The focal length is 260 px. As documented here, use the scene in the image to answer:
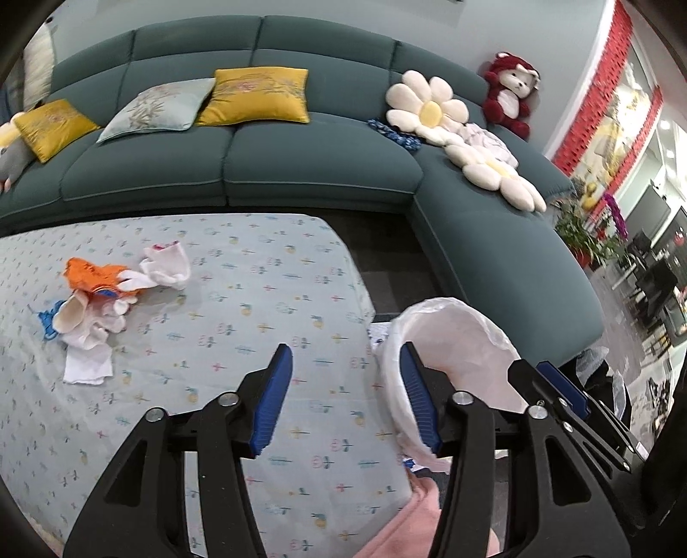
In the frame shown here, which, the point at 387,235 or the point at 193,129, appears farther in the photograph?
the point at 387,235

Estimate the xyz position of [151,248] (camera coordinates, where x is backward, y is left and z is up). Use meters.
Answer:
(-0.311, 0.283, 0.044)

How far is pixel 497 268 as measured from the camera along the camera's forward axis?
61.1 cm

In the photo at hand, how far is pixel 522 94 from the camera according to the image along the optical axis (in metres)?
1.120

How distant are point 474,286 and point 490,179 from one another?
0.466 m

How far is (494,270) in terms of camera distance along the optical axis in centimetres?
61.1

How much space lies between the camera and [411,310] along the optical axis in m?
0.351

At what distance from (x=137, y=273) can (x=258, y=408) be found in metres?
0.337

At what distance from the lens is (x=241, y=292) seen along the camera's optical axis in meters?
0.345

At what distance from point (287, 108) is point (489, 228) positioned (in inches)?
31.43

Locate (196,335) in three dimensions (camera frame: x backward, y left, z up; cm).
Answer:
(-28.8, 18.4, -7.0)

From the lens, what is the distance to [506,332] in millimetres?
540

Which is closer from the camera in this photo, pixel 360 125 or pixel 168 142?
pixel 168 142

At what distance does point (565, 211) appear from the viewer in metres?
1.252

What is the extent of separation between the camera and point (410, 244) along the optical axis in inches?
47.63

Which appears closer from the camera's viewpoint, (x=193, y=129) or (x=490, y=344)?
(x=490, y=344)

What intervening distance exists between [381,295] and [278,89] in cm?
89.0

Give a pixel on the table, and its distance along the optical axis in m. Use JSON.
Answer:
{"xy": [240, 300], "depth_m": 0.336}
